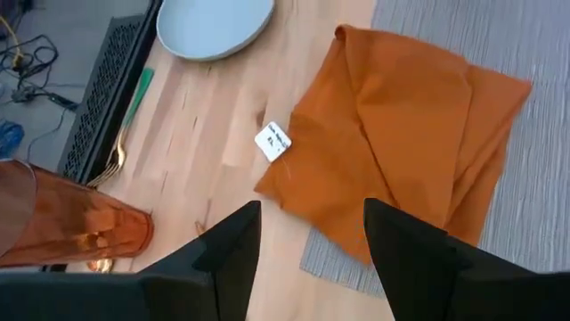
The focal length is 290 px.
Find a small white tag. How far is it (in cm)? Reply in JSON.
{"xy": [272, 141], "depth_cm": 36.4}
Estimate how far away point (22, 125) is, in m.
1.699
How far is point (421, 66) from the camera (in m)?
0.329
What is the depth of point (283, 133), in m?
0.362
